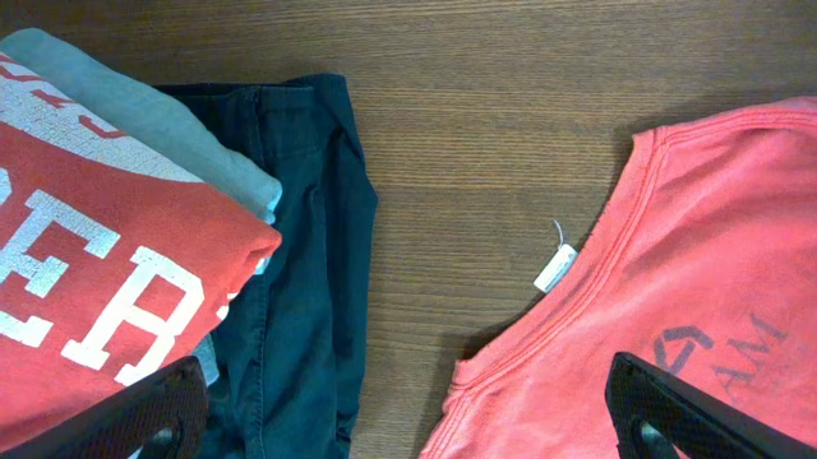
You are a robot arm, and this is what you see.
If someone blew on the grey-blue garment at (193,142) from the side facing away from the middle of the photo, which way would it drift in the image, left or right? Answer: right
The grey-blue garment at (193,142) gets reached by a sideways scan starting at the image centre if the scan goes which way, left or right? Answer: left
